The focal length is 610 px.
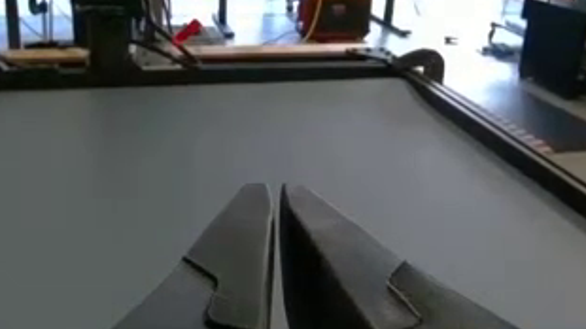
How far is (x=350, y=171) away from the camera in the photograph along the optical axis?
0.521 metres

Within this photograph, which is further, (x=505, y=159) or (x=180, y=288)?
(x=505, y=159)

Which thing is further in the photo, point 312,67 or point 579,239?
point 312,67

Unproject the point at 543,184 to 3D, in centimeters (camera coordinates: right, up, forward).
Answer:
(20.1, -1.5, 52.2)

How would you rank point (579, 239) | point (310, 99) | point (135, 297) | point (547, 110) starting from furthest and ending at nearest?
point (547, 110) → point (310, 99) → point (579, 239) → point (135, 297)

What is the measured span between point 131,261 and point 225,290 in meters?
0.333

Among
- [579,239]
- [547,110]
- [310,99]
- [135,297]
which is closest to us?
[135,297]

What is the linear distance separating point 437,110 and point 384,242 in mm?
274

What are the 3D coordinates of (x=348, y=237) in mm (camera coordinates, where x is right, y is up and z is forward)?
(7, -10, 85)

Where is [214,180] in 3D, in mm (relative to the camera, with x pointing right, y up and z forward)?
(-63, -12, 488)

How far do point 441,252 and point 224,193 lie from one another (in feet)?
0.528

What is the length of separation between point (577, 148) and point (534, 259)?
8.078 ft

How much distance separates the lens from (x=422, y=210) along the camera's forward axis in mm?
472

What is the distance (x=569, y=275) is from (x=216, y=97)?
1.239ft

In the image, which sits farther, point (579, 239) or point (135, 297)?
point (579, 239)

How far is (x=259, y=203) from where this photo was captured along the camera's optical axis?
0.096 m

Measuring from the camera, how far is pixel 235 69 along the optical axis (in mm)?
707

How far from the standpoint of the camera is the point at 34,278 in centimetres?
36.0

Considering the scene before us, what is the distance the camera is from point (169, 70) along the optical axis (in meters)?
0.687

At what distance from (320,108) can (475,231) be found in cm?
24.1

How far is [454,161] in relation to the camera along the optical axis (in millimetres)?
552

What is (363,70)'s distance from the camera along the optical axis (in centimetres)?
75.9

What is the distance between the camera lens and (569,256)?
0.434 meters
